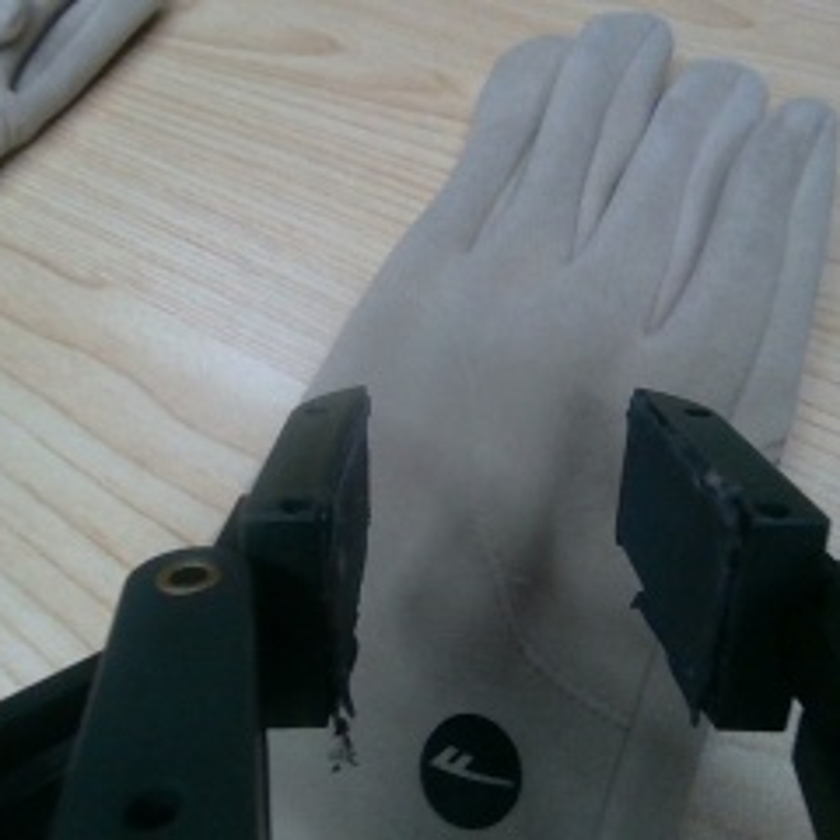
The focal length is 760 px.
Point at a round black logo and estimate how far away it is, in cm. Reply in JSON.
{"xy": [467, 761], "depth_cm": 9.7}
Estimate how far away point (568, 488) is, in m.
0.119
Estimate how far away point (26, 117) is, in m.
0.189
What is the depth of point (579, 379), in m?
0.130
